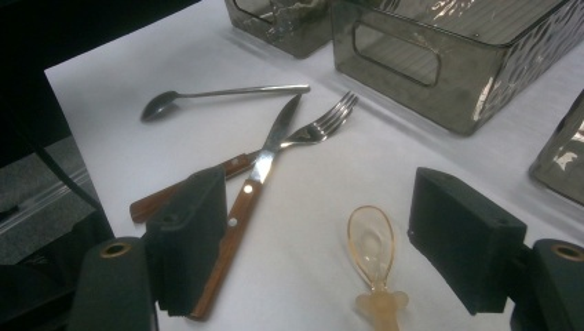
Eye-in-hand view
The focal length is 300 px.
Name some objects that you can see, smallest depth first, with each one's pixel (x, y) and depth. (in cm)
1. transparent gray plastic bin: [559, 164], 17.7 cm
2. beige plastic baby spoon: [371, 233], 19.4 cm
3. transparent gray plastic bin: [456, 64], 19.4 cm
4. metal spoon: [160, 105], 30.7 cm
5. transparent gray plastic bin: [298, 28], 30.7 cm

